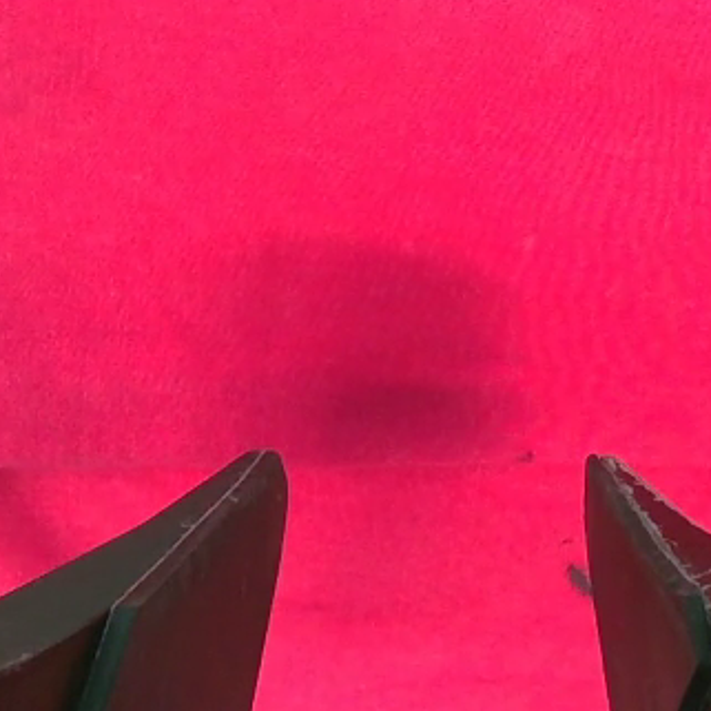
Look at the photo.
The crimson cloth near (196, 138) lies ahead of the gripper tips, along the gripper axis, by 5.2 cm.
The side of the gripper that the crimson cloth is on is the left.
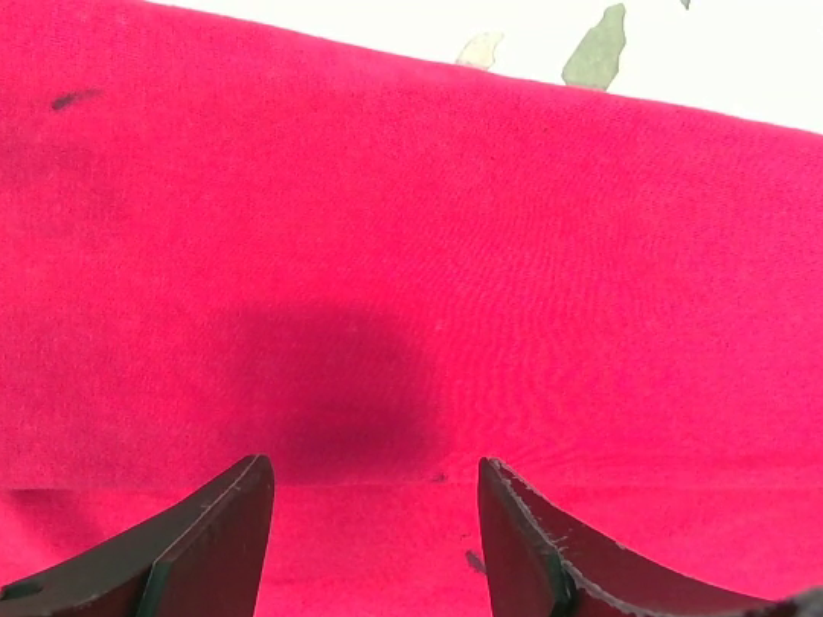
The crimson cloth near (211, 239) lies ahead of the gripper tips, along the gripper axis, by 4.5 cm.
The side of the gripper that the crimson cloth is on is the left.
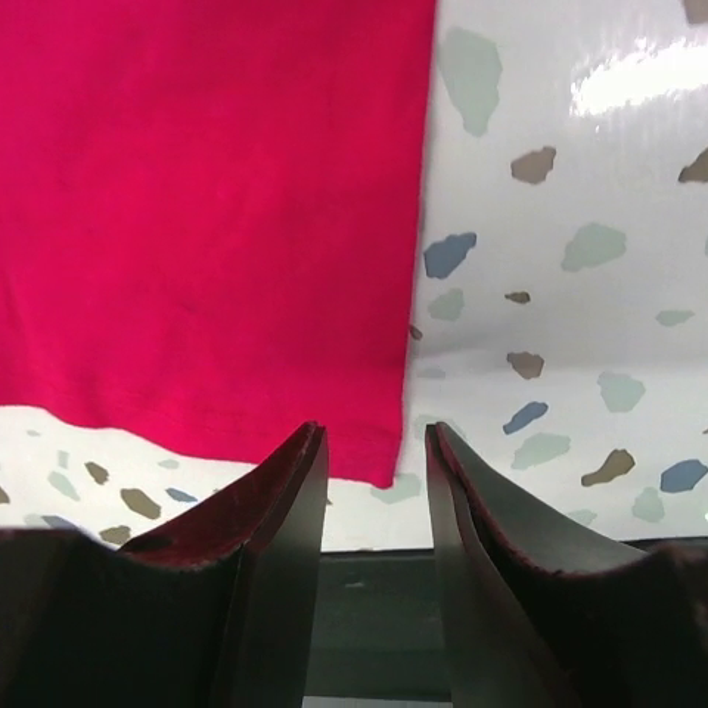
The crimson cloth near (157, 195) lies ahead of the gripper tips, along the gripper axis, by 4.2 cm.
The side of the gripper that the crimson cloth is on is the left.
